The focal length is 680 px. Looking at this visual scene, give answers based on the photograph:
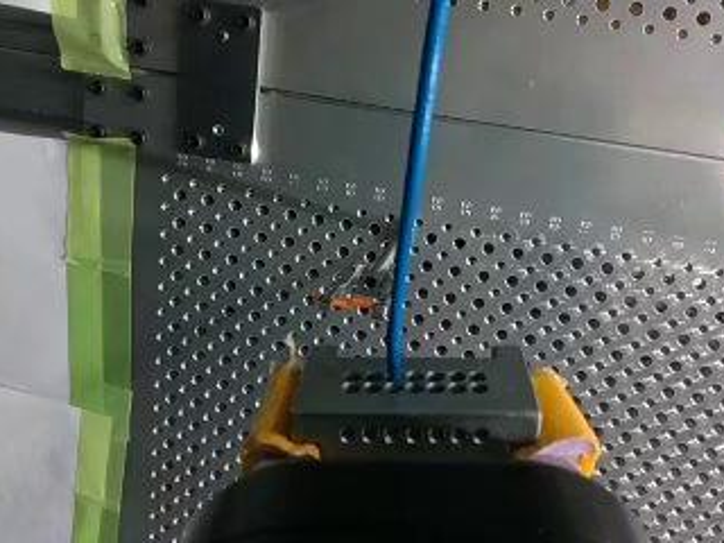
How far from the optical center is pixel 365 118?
453 mm

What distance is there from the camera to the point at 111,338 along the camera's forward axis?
1.752ft

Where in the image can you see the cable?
(410, 227)

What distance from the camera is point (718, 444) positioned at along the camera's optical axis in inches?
18.33

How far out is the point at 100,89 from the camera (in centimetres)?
48.1

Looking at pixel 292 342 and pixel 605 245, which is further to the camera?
pixel 292 342

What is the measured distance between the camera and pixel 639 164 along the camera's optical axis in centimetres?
42.7

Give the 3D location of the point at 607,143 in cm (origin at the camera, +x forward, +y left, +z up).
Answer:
(43.0, -15.7, 8.2)

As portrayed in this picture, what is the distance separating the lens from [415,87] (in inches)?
17.40

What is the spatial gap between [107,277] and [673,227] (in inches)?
15.82

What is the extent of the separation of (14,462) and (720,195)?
582 millimetres

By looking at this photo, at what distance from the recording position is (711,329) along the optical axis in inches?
17.53

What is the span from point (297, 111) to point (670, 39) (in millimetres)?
238

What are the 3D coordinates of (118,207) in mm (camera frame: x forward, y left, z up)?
(504, 174, 46)

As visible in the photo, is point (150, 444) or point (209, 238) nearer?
point (209, 238)

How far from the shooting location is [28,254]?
1.737ft

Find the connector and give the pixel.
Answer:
(415, 392)

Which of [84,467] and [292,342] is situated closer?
[292,342]

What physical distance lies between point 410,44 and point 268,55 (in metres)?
0.094
